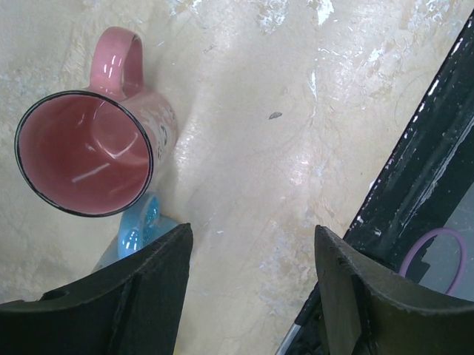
the mug at (95, 134) distance (gripper tips) ... 230 millimeters
